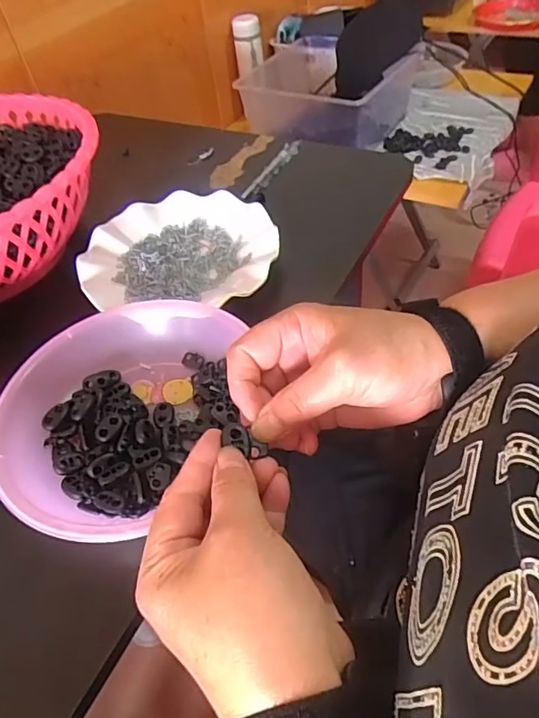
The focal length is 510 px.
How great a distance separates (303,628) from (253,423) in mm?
108

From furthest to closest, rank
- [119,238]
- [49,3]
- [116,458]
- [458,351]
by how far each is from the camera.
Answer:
1. [49,3]
2. [119,238]
3. [116,458]
4. [458,351]

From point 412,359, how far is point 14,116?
0.524 m

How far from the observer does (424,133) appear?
103.9 centimetres

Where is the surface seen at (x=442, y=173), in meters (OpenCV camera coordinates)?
(0.320, -0.344, 0.948)

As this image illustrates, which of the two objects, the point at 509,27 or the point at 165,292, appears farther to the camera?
the point at 509,27

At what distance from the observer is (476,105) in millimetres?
1100

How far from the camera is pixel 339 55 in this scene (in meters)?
1.046

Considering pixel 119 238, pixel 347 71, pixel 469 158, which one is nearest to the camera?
pixel 119 238

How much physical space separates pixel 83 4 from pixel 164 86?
17.9 centimetres

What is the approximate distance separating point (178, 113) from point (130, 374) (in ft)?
2.726

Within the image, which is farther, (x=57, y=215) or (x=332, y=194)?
(x=332, y=194)

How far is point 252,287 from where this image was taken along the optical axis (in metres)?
0.431

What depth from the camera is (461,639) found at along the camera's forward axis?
0.158m

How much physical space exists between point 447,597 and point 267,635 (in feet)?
0.210

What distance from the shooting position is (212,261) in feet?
1.588

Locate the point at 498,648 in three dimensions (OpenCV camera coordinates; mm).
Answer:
(65, 82, 146)

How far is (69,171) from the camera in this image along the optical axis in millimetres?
432

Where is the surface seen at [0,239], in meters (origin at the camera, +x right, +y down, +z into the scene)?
(-0.213, -0.095, 0.405)

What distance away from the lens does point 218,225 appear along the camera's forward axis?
1.686ft

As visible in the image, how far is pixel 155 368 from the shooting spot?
414 mm

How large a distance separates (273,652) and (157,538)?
7.5cm

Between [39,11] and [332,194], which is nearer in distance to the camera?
[332,194]
